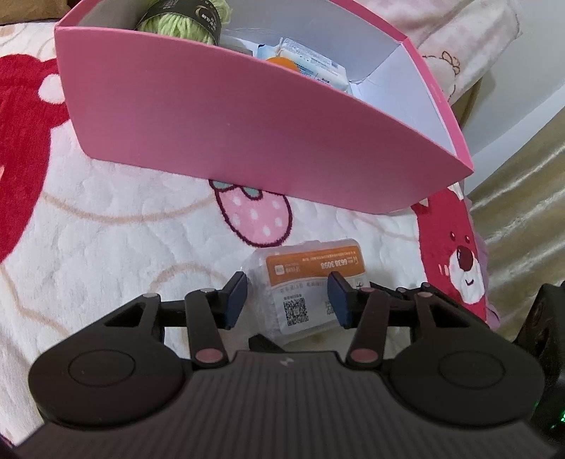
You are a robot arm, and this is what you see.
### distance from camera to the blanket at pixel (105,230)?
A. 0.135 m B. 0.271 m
A.

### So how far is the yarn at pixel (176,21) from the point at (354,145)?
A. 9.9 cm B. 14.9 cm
B.

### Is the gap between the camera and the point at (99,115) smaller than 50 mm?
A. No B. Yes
A.

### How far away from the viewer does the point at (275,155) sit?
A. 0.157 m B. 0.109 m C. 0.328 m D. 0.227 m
A.

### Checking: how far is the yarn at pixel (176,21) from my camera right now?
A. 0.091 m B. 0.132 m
B.

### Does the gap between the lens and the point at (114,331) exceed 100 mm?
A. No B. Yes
A.

